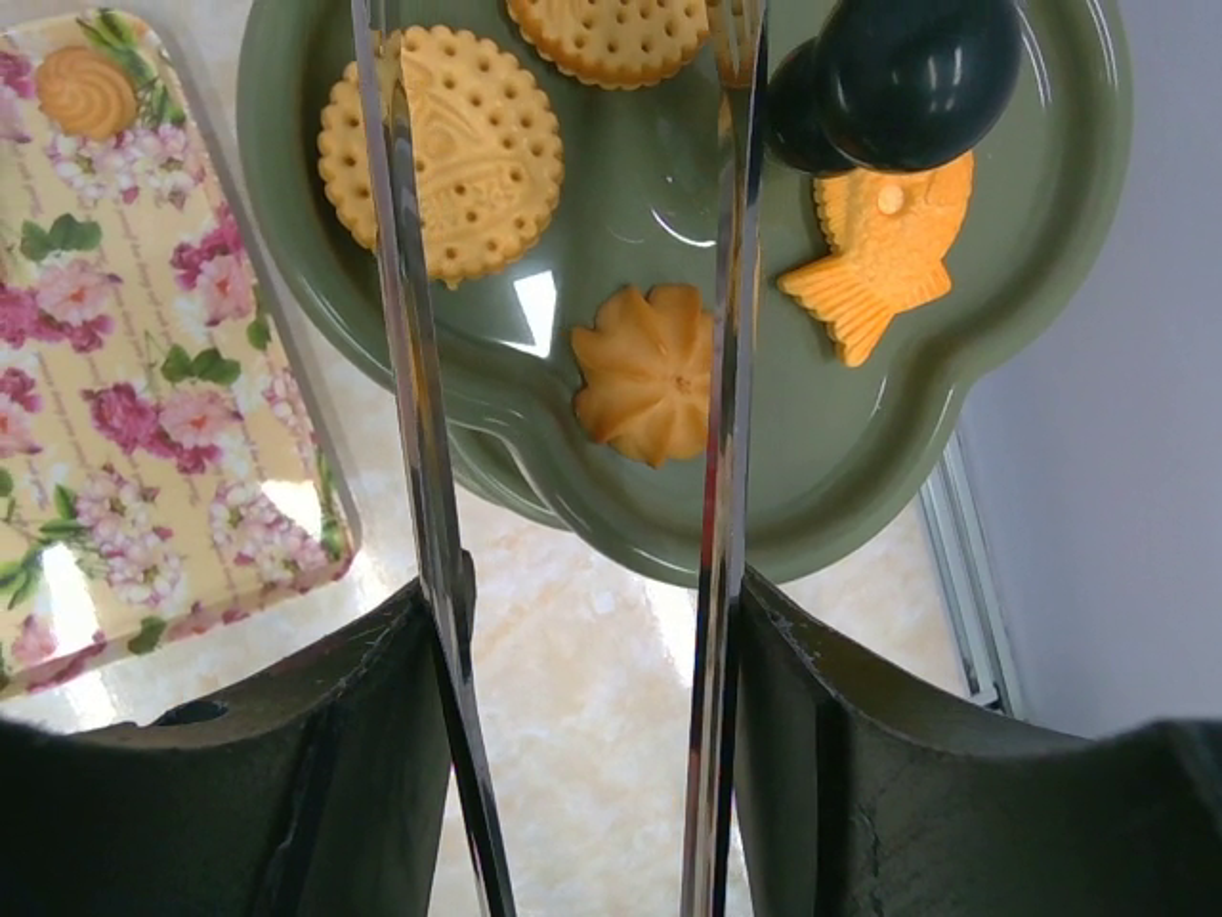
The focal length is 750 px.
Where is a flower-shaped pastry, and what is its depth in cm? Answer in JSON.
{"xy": [646, 352], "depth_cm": 16.7}
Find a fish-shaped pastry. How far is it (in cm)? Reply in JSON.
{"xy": [888, 224], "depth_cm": 17.1}
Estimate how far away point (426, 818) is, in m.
0.107
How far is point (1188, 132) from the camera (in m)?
0.304
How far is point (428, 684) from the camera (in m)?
0.106
